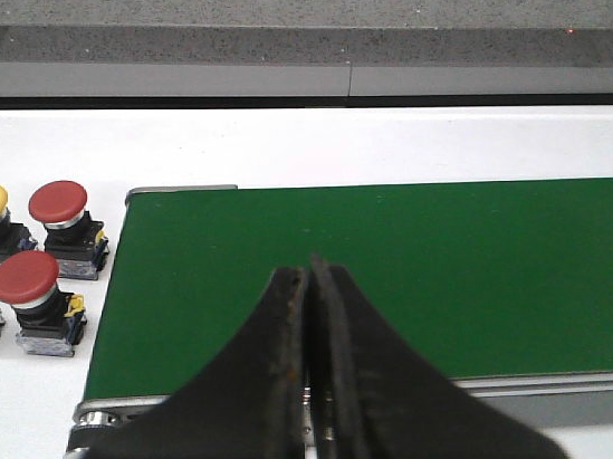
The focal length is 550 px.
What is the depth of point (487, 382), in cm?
30.0
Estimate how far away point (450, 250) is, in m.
0.361
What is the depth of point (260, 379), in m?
0.072
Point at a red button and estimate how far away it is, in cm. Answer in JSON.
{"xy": [57, 201], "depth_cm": 37.6}
